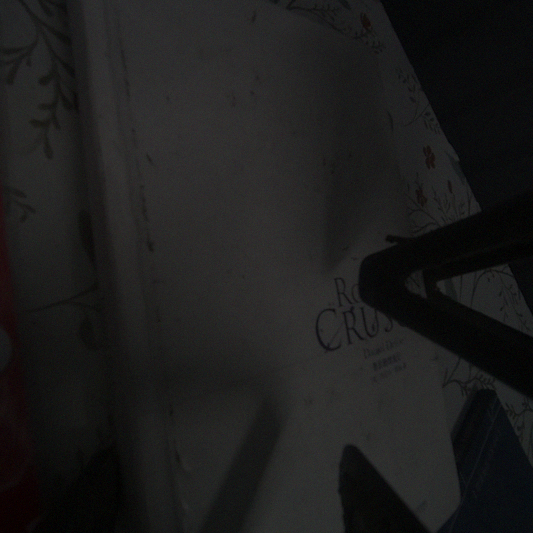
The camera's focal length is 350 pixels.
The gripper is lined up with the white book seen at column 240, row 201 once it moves 0.006 m right and 0.054 m up.
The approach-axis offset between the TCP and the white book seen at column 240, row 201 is 0.055 m.
